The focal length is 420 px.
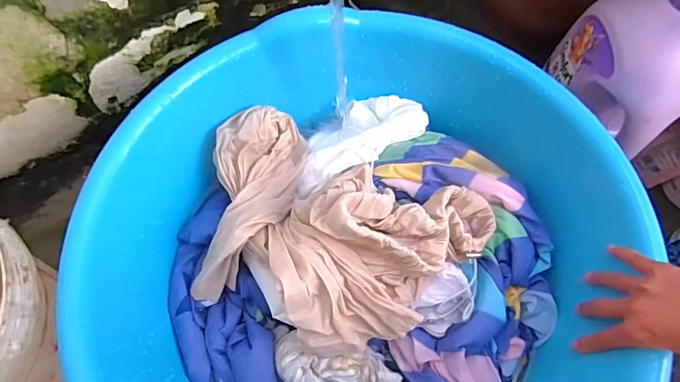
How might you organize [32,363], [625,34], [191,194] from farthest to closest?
[191,194] > [625,34] > [32,363]

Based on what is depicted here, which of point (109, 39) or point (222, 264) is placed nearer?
point (222, 264)

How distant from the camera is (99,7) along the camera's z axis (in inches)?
20.35

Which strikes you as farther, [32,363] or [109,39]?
[109,39]

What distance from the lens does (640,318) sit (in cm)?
35.5

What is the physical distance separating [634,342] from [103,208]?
1.653 ft

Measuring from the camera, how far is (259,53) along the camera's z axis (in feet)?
1.65

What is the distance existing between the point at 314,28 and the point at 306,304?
0.32 m

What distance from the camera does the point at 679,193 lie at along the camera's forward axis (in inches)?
23.59

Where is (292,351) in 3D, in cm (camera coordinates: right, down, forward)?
(-5.3, 18.1, 47.3)

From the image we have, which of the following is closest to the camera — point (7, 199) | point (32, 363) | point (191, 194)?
point (32, 363)

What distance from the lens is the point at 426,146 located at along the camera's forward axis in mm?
545

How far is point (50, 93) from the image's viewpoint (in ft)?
1.85

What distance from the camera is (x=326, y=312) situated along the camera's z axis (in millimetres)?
430

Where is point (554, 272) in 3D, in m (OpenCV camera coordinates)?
(0.254, 0.096, 0.497)

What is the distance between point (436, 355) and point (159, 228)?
35.1 cm

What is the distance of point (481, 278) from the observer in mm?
477

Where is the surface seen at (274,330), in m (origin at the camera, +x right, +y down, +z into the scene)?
(-0.079, 0.170, 0.512)

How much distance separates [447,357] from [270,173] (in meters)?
0.30

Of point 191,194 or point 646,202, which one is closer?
point 646,202

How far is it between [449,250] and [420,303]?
0.231 feet

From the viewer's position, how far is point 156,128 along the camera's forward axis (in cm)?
46.6

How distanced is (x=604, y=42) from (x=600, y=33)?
0.01m
